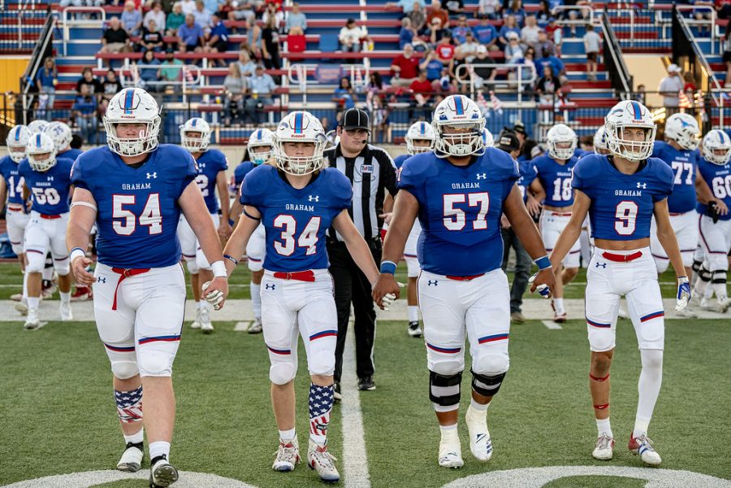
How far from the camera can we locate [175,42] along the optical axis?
19.4 m

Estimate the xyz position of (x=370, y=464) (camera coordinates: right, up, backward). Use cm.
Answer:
(3, -117, -512)

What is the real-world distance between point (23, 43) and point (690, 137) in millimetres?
15708

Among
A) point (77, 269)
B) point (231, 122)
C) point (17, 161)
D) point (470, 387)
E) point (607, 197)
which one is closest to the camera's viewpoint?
point (77, 269)

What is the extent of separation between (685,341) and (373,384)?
325cm

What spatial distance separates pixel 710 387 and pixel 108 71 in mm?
13804

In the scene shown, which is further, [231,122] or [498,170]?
[231,122]

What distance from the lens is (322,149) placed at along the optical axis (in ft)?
16.6

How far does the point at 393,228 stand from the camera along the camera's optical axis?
5203 mm

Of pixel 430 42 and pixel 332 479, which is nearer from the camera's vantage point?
pixel 332 479

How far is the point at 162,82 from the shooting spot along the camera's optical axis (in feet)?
59.0

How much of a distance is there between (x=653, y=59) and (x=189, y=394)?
16.8 metres

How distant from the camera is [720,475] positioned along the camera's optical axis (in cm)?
486

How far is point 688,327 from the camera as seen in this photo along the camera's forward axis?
9195 mm

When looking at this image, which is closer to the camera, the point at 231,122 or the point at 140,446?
the point at 140,446

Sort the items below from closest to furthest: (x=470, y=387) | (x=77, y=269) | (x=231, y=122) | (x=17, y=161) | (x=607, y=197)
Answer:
1. (x=77, y=269)
2. (x=607, y=197)
3. (x=470, y=387)
4. (x=17, y=161)
5. (x=231, y=122)

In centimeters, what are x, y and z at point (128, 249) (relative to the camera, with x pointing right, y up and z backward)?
(-118, -3, -480)

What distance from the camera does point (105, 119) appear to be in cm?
483

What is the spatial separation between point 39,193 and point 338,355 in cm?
421

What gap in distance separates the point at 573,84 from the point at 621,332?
11.4 meters

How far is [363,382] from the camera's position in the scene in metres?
6.83

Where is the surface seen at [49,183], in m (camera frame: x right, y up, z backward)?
(-3.03, 0.58, -9.23)

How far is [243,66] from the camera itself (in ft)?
58.6
